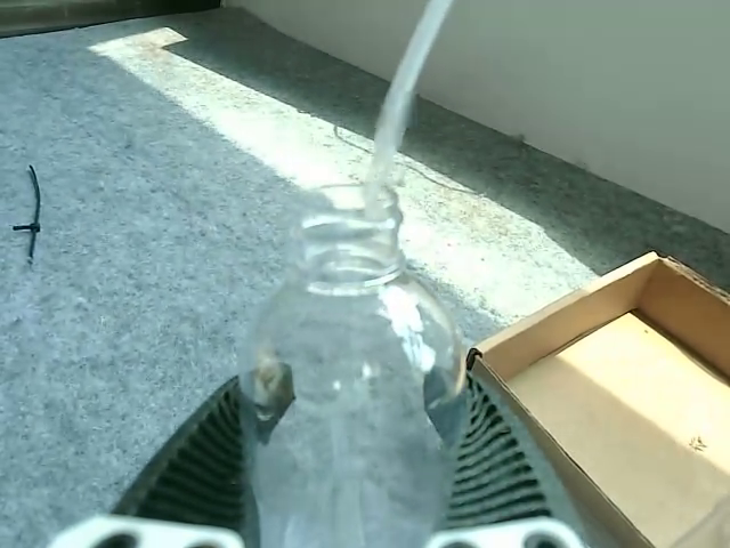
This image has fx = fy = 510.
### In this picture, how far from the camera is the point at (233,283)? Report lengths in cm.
30

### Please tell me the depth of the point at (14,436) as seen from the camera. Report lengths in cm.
22

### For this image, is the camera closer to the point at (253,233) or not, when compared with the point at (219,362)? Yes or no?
no

